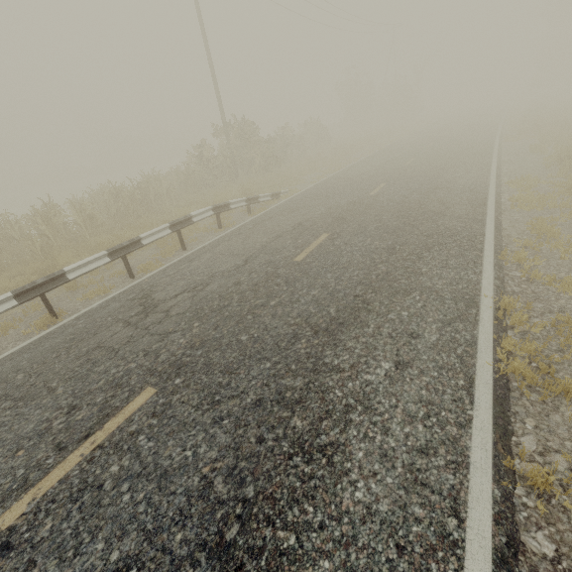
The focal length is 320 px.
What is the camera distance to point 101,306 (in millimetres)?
6706

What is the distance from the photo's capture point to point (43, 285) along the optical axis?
20.8 feet

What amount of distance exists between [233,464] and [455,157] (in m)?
17.5

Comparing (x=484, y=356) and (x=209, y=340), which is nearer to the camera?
(x=484, y=356)

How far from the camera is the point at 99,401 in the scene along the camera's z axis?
13.0 feet

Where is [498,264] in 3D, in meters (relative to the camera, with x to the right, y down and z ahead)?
(3.99, -0.41, 6.06)

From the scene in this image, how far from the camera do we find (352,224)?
8817mm

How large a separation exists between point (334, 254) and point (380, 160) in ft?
45.2

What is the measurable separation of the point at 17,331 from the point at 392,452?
25.3 feet

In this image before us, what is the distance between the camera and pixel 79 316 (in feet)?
21.2

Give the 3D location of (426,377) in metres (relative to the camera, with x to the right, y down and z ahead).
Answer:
(1.65, 1.07, 3.72)

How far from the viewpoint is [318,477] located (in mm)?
2806

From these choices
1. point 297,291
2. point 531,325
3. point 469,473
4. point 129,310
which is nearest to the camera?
point 469,473

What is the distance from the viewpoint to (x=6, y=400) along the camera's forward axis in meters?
4.30

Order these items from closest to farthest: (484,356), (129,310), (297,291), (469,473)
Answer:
(469,473), (484,356), (297,291), (129,310)

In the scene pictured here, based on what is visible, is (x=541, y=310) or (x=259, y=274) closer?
(x=541, y=310)

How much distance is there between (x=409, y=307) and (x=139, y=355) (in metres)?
4.23

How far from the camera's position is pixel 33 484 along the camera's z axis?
120 inches

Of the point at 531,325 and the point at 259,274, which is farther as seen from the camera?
the point at 259,274

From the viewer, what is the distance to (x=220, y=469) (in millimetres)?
2959

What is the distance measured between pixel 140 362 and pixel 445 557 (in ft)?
13.6

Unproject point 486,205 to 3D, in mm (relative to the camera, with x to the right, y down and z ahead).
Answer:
(5545, -2221, 8961)

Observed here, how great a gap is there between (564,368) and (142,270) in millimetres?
8738
